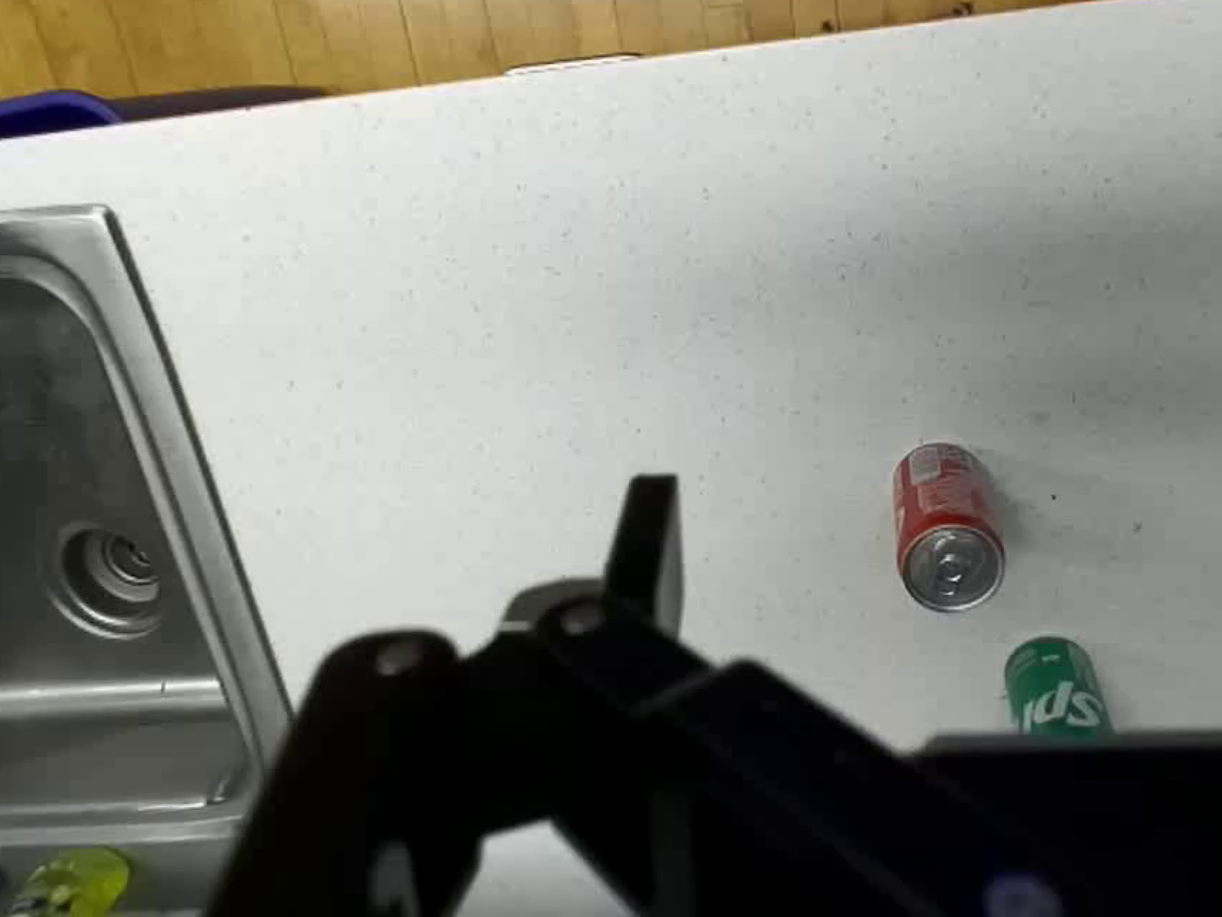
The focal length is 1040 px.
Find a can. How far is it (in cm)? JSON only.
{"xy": [947, 541], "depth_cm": 54.8}
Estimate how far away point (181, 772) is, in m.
0.837
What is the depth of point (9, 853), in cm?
81.6
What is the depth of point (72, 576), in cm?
89.0
